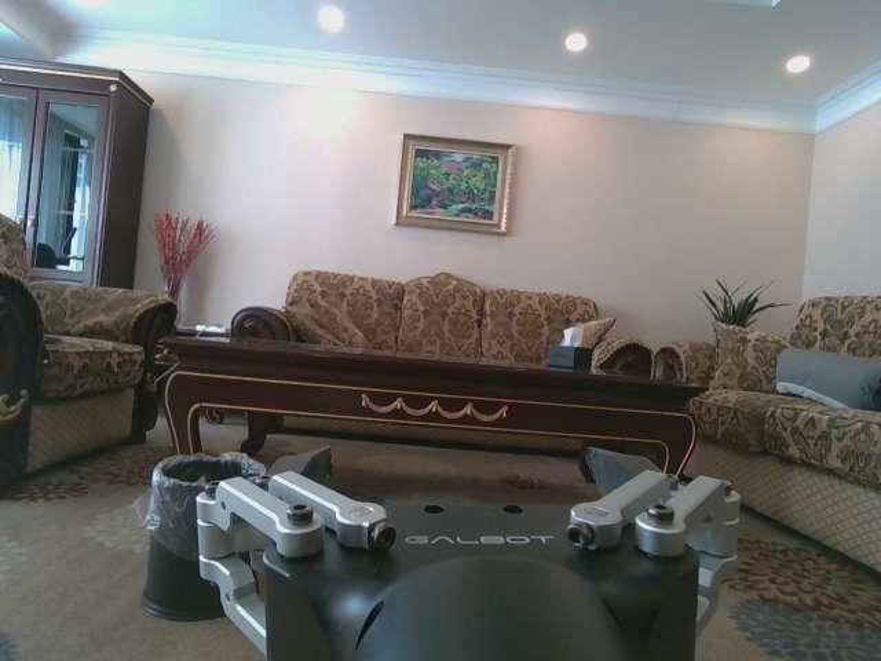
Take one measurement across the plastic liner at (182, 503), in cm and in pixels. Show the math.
Actual size ≈ 23.4 cm
Opposite edges: (155, 539), (222, 454)
Size in pixels = √((222 - 155)² + (539 - 454)²) = 108 px
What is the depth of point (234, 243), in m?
3.749
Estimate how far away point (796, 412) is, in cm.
175.4
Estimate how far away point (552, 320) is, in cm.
344.9
